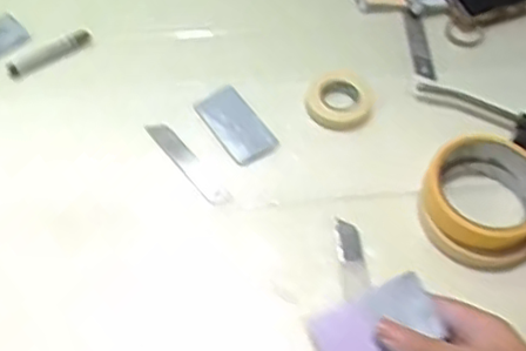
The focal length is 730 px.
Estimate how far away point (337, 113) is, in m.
0.631
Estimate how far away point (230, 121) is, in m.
0.642
